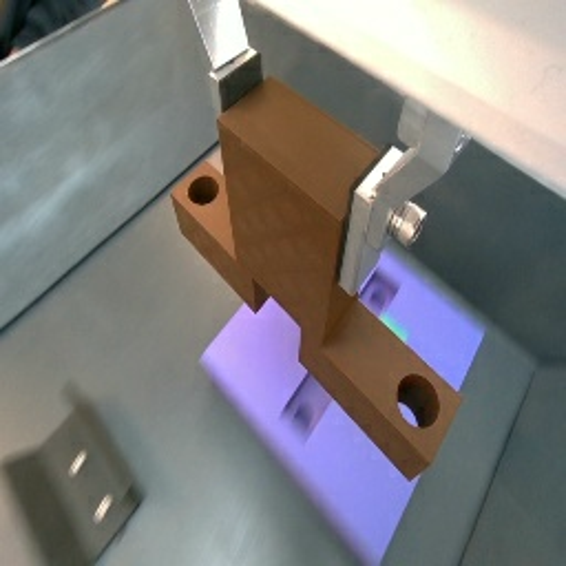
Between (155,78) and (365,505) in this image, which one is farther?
(155,78)

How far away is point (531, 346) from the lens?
43.2cm

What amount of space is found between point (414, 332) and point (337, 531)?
7.22 inches

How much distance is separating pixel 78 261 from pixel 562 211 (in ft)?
1.975

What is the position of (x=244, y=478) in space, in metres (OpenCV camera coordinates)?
(-0.036, 0.163, 0.380)

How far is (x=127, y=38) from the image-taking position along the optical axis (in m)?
0.497

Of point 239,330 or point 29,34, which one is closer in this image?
point 239,330

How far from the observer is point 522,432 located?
1.266 feet

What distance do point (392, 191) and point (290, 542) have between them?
1.100 ft

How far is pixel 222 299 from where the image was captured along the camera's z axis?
1.557ft

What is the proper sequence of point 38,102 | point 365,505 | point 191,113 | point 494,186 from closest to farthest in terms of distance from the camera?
point 365,505, point 494,186, point 38,102, point 191,113

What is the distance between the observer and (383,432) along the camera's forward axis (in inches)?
6.47

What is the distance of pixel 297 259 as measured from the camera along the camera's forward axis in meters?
0.144

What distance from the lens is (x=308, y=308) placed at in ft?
0.520

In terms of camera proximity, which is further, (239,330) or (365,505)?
(239,330)

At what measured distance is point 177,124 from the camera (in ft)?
1.827

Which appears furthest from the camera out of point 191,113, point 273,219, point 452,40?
point 191,113

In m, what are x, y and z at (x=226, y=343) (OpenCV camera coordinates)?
(-0.056, 0.052, 0.389)

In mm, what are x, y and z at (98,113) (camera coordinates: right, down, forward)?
(-254, -181, 488)

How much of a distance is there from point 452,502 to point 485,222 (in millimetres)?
248

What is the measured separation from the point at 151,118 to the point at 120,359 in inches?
11.03

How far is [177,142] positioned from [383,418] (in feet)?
1.654

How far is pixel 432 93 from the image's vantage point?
0.227 ft
